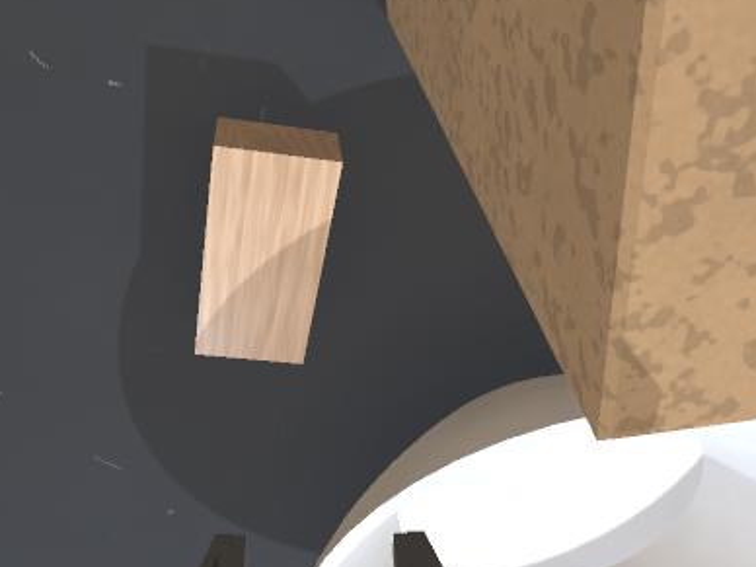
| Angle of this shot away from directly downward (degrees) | 35° |
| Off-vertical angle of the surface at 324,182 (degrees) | 90° |
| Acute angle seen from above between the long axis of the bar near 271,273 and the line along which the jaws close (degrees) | 80° |
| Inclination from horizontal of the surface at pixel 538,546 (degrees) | 0° |
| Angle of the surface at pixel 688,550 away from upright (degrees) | 41° |
